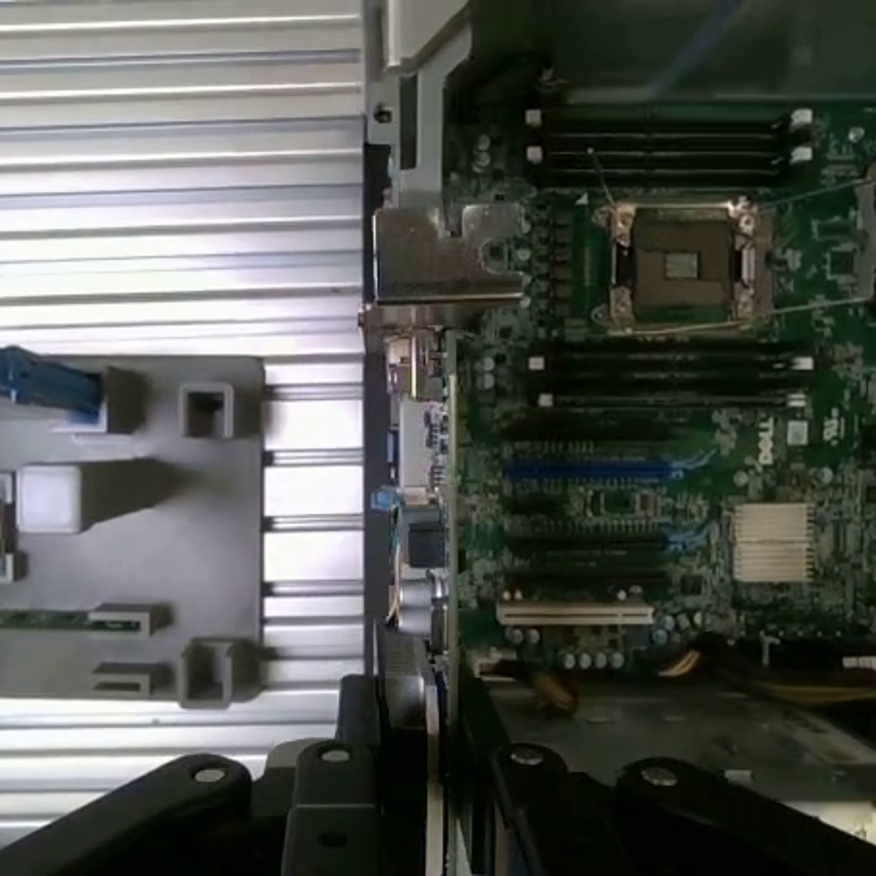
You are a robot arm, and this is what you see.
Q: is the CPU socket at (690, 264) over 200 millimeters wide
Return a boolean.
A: false
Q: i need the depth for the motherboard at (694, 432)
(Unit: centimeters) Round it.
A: 43 centimeters from the camera.
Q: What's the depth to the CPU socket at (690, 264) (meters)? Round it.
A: Roughly 0.43 meters.
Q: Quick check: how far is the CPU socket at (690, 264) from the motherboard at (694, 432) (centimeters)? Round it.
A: Roughly 9 centimeters in a straight line.
